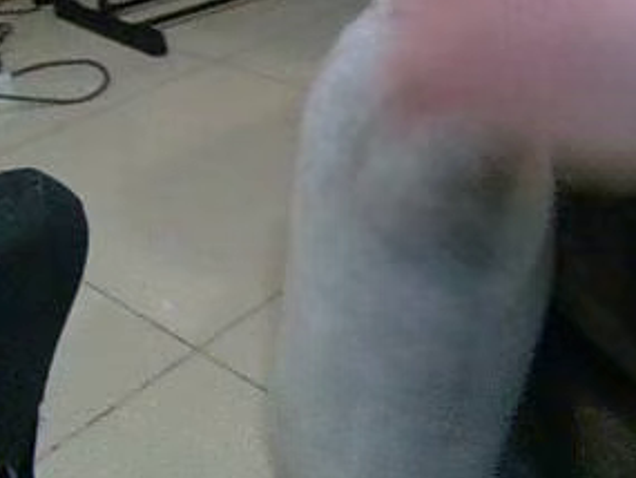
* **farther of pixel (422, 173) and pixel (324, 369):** pixel (324, 369)
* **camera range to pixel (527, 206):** 19.6 inches
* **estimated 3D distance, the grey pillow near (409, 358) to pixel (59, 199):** 18.4 inches
